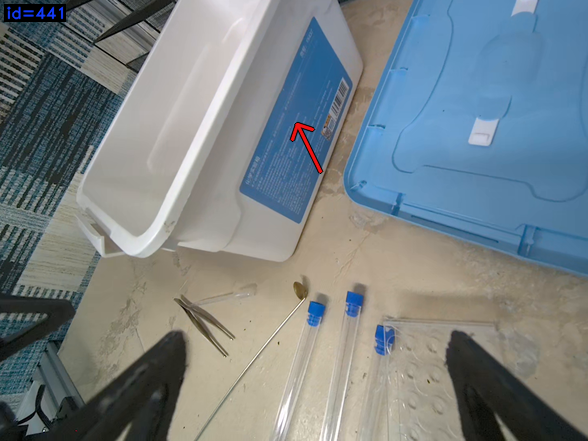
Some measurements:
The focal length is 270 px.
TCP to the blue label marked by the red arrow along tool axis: 9 inches
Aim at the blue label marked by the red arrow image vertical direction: up
